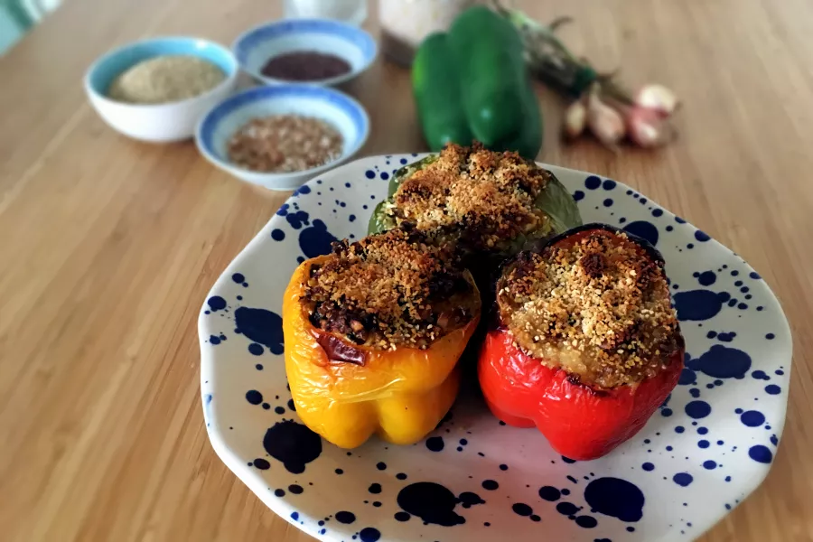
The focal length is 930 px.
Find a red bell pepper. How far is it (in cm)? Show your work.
Position in the image: (566, 393)
Endpoints: (478, 371), (657, 407)
Apparent size = sqrt((657 - 478)^2 + (407 - 371)^2) = 183 px
Physical size: about 7.3 cm
Distance from the camera = focal length * physical size / apparent size = 930 * 7.3 / 183 = 37.1 cm
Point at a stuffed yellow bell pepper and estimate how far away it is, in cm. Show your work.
Position in the image: (378, 337)
Endpoints: (335, 443), (420, 232)
Apparent size = sqrt((420 - 335)^2 + (443 - 232)^2) = 227 px
Physical size: about 9.4 cm
Distance from the camera = focal length * physical size / apparent size = 930 * 9.4 / 227 = 38.5 cm
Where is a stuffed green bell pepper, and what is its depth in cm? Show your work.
Position in the image: (479, 201)
Endpoints: (381, 201), (578, 210)
Apparent size = sqrt((578 - 381)^2 + (210 - 201)^2) = 197 px
Physical size: about 9.2 cm
Distance from the camera = focal length * physical size / apparent size = 930 * 9.2 / 197 = 43.4 cm
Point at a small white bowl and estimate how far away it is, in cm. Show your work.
Position in the image: (280, 105)
Endpoints: (195, 137), (365, 116)
Apparent size = sqrt((365 - 195)^2 + (137 - 116)^2) = 171 px
Physical size: about 11.2 cm
Distance from the camera = focal length * physical size / apparent size = 930 * 11.2 / 171 = 60.9 cm
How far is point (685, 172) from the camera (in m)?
0.584
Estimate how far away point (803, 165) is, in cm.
58.7
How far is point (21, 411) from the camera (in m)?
0.444
